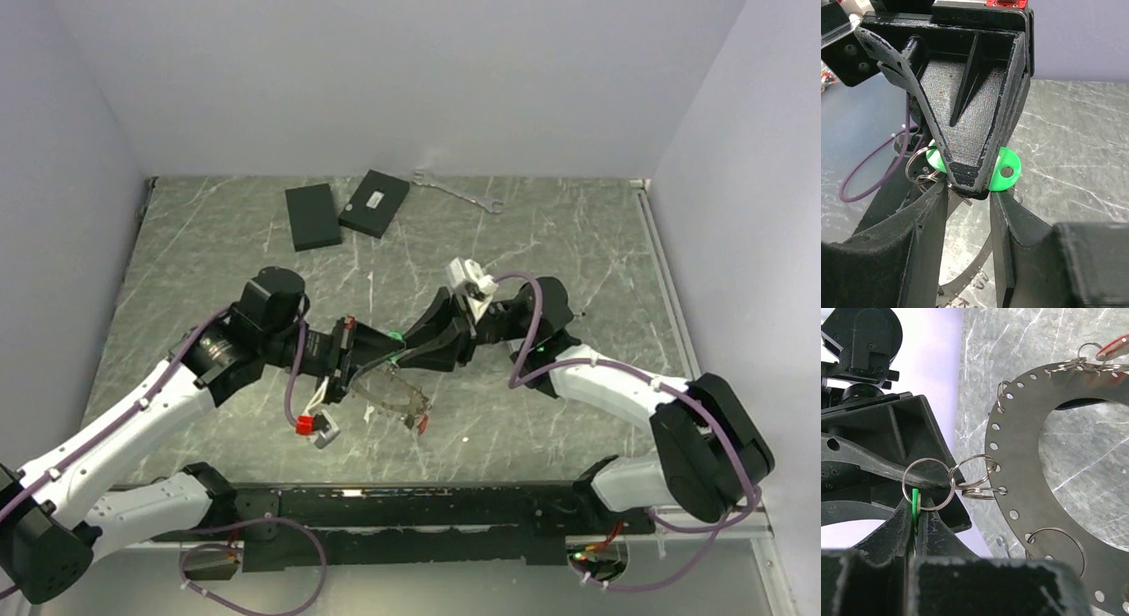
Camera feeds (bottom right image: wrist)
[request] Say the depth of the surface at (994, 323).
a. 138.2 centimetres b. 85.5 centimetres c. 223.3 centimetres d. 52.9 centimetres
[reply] d.
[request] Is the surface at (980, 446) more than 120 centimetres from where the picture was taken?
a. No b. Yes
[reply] a.
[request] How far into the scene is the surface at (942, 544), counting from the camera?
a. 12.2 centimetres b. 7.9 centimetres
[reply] b.
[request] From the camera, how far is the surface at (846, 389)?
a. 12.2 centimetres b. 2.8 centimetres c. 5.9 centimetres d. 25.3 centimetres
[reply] d.
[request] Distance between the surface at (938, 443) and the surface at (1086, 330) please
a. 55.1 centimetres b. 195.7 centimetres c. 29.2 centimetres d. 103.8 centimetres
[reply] c.
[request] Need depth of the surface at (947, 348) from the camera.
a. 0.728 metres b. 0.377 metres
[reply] a.
